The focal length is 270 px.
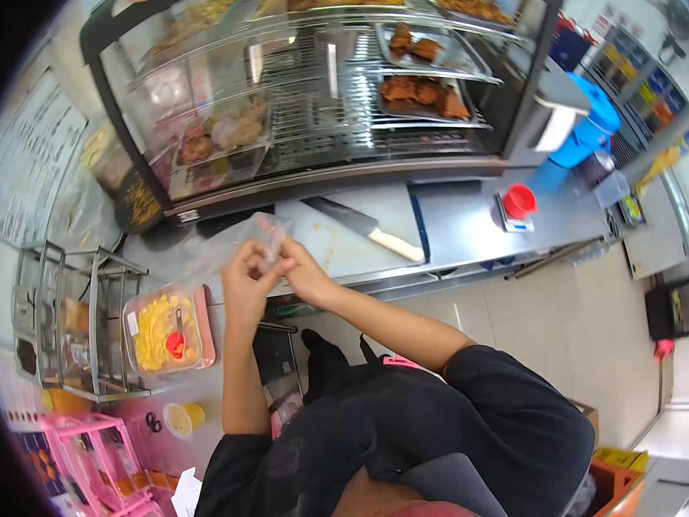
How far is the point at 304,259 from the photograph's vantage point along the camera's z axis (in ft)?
1.089

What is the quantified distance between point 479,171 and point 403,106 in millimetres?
269

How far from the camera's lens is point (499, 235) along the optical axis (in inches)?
44.05

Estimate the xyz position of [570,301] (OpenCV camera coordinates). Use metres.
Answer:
(1.575, 0.305, 1.331)

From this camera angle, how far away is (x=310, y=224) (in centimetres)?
63.9

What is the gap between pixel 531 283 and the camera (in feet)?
4.812

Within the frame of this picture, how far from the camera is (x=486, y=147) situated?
2.014 ft

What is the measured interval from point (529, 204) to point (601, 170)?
0.601m

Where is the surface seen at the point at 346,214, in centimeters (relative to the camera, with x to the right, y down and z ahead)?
(0.4, -10.9, 64.4)

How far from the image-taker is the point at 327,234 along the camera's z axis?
0.629 meters

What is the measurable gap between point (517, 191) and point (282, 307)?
3.156 feet

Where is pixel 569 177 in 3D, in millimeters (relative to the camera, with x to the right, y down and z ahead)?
(872, -329, 721)

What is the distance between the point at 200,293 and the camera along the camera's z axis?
588 mm

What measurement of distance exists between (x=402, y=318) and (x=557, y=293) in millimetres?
1775

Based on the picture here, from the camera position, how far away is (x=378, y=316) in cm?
32.6

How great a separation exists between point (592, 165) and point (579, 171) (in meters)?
0.078

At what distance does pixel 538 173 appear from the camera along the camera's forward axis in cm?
75.3
